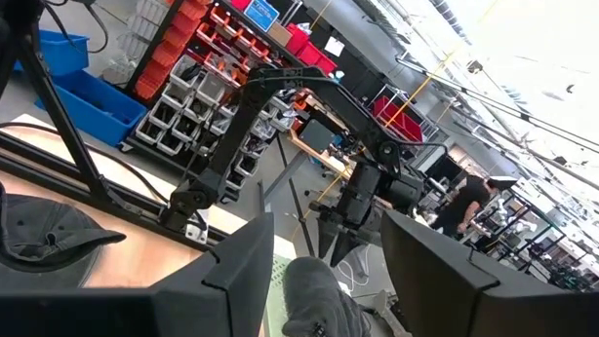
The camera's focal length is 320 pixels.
When the spot at (x=306, y=107) and the spot at (x=413, y=212) are compared by camera distance, the farther is the spot at (x=306, y=107).
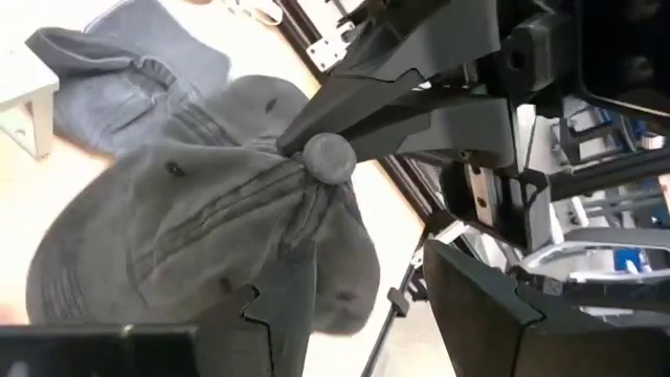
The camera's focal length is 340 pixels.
When the spot at (x=357, y=348) and the spot at (x=512, y=287) are compared by camera distance, the farther is the spot at (x=357, y=348).
